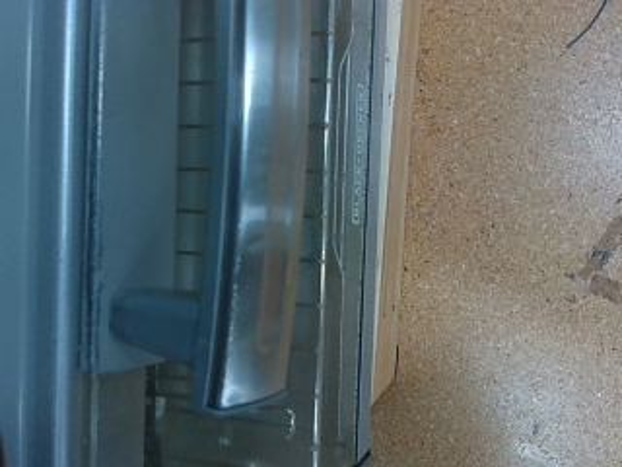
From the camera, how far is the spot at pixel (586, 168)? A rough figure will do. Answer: The depth is 33 centimeters.
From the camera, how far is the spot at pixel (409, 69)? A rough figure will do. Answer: The depth is 34 centimeters.
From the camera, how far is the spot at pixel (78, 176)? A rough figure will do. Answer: The depth is 14 centimeters.
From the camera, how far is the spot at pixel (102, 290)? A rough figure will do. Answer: The depth is 14 centimeters.
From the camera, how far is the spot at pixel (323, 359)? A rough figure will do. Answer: The depth is 25 centimeters.
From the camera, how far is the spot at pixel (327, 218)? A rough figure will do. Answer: The depth is 24 centimeters.
